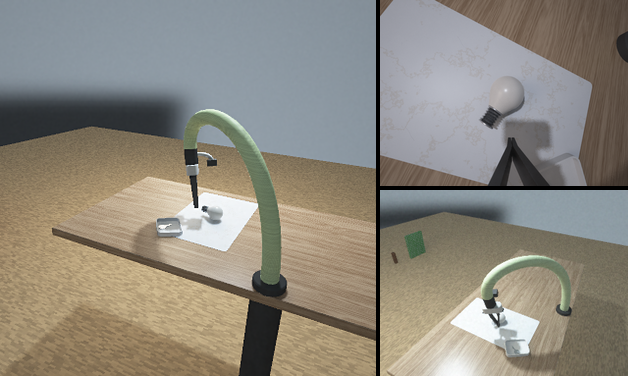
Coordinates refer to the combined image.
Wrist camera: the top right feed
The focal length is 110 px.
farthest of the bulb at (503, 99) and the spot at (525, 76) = the spot at (525, 76)
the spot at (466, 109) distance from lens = 180 millimeters
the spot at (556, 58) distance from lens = 240 millimeters
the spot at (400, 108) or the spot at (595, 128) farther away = the spot at (595, 128)
